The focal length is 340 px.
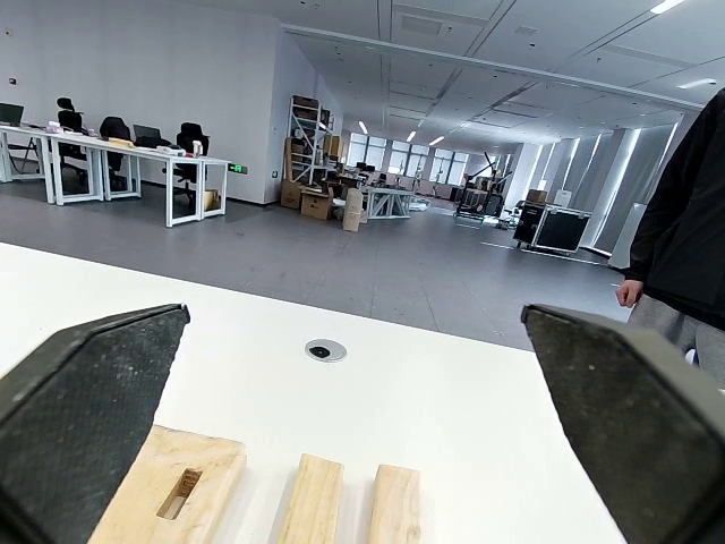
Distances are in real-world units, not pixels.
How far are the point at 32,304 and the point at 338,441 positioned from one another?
447mm

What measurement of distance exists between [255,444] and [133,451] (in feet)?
0.827

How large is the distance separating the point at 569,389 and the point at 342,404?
0.322 meters

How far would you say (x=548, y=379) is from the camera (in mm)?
84

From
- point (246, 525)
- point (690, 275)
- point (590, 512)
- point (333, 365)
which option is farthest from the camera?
point (690, 275)

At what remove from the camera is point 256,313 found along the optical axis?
539 mm

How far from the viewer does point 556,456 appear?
0.358 meters

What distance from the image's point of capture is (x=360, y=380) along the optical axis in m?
0.422

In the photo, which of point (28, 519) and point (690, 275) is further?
point (690, 275)

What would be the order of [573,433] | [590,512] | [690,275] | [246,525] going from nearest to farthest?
1. [573,433]
2. [246,525]
3. [590,512]
4. [690,275]

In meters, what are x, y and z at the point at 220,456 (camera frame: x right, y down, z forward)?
(-0.102, 0.119, 0.256)

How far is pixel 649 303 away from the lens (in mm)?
967

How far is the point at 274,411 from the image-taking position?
0.346m

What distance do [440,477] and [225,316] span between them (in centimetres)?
36.1

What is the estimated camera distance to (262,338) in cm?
47.3

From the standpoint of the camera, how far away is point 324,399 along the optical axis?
37.6cm

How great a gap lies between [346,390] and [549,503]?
0.218m

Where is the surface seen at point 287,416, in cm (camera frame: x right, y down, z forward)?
(-7.0, 12.1, 34.2)

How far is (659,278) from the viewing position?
0.917 metres

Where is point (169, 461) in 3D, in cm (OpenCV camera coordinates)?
(-13.3, 11.8, 24.4)

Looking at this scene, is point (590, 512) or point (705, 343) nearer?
point (590, 512)

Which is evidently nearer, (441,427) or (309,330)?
(441,427)

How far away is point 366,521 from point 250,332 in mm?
297
